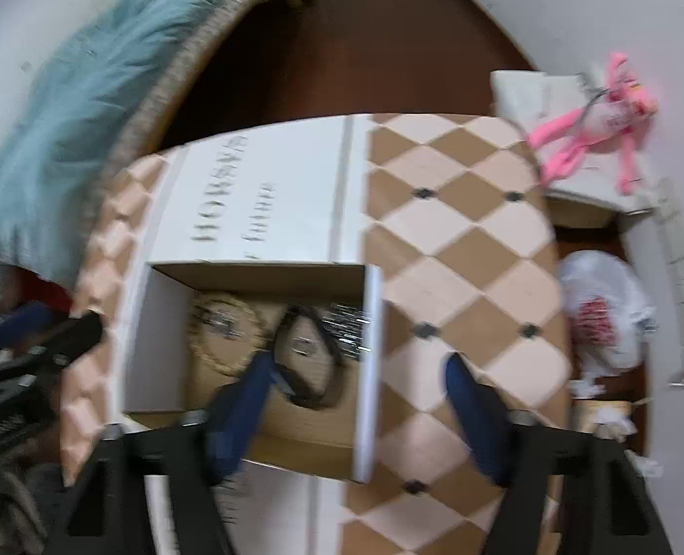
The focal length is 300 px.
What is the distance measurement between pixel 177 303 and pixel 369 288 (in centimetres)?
17.6

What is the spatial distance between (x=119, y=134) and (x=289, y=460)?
0.61 m

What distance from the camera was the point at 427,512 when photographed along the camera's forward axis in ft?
0.56

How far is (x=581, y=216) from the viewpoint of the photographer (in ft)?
1.74

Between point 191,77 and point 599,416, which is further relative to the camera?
point 191,77

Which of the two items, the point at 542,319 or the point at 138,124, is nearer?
the point at 542,319

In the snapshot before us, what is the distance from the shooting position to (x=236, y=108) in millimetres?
1064

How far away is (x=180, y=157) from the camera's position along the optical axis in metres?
0.34

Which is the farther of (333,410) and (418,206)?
(418,206)

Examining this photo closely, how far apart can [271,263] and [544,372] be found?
8.38 inches

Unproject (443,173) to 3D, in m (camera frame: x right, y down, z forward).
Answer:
(0.094, -0.097, 0.259)

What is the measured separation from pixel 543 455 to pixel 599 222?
0.76 metres

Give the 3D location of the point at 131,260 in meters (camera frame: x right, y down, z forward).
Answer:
(-0.255, -0.021, 0.302)

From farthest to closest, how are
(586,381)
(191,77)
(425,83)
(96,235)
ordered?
1. (425,83)
2. (191,77)
3. (586,381)
4. (96,235)

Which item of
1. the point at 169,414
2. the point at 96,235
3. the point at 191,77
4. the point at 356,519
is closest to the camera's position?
the point at 356,519

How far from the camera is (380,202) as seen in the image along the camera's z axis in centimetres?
26.1

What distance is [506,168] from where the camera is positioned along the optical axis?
249 millimetres

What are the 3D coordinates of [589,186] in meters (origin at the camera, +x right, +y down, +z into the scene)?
(0.535, -0.200, 0.474)

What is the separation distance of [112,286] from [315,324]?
0.909 ft

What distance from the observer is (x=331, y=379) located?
0.692ft

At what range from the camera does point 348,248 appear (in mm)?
252

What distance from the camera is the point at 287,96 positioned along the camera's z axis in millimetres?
1026

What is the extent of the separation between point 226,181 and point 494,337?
11.93 inches
